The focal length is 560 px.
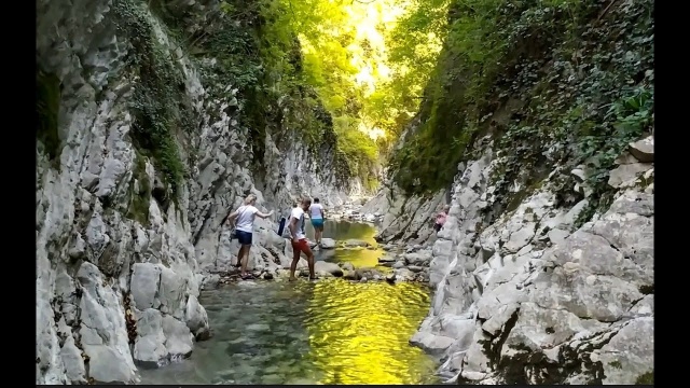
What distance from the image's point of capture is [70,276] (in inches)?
228

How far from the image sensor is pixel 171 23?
14062 mm

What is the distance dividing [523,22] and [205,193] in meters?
8.50

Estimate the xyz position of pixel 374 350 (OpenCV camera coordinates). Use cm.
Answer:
(41, 217, 777)

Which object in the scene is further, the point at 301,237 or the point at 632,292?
the point at 301,237

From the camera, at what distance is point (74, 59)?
544 centimetres

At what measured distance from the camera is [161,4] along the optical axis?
1374cm

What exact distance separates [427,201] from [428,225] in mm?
1417

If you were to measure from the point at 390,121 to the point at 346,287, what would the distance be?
3448cm

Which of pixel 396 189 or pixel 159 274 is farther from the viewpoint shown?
pixel 396 189

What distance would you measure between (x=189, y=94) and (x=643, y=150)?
10125mm

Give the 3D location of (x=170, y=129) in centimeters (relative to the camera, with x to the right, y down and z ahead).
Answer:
(-362, -133, 1171)

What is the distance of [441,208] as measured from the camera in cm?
1936

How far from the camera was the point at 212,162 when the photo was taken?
14.4 meters

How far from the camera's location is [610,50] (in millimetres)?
8859

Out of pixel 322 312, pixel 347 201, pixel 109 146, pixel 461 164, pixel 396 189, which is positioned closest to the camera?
pixel 109 146

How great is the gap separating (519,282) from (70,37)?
5262 mm

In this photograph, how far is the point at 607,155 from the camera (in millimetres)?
6730

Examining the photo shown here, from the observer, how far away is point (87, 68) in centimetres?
592

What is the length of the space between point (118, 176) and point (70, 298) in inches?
91.7

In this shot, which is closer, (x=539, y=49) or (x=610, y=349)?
(x=610, y=349)

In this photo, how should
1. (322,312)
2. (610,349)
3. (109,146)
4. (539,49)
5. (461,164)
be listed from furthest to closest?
(461,164)
(539,49)
(322,312)
(109,146)
(610,349)

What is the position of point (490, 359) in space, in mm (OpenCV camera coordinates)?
(1419, 1619, 5508)
